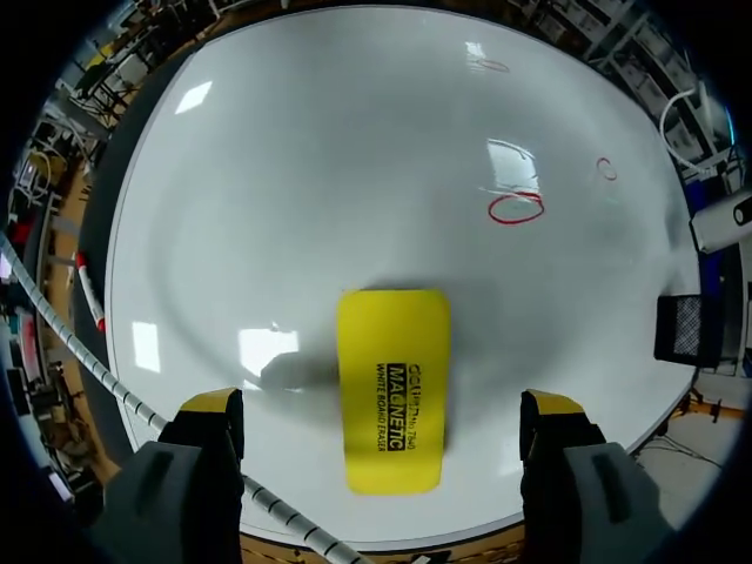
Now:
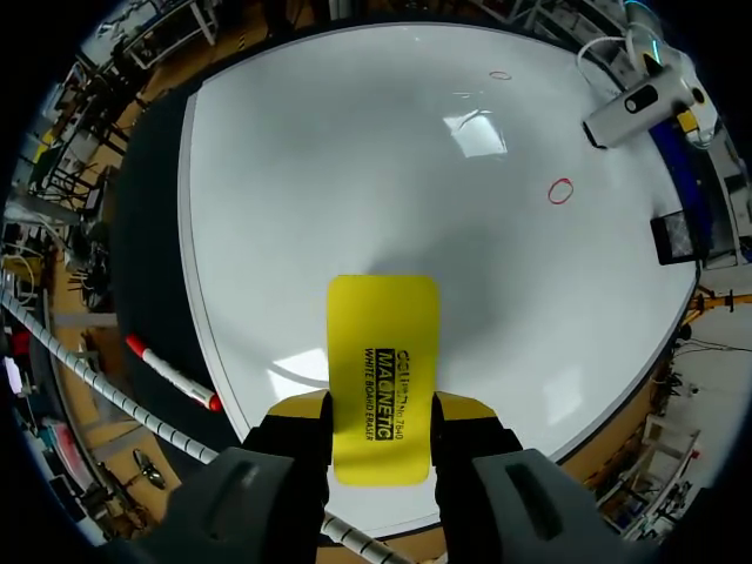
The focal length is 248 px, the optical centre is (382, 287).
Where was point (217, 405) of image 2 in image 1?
[103, 328]
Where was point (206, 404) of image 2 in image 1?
[96, 323]
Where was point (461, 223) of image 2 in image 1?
[317, 212]
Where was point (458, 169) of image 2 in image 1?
[351, 147]
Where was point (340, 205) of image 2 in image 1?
[214, 173]
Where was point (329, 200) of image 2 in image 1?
[210, 167]
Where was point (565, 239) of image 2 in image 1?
[496, 276]
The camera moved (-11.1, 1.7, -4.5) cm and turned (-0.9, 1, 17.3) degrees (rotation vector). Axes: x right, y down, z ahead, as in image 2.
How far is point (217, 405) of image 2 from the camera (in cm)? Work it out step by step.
Match in image 1: (103, 328)
Lens distortion: too large to triangulate
Depth: about 15.9 cm
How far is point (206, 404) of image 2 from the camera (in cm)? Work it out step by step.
Match in image 1: (96, 323)
Lens distortion: too large to triangulate
Depth: about 15.4 cm
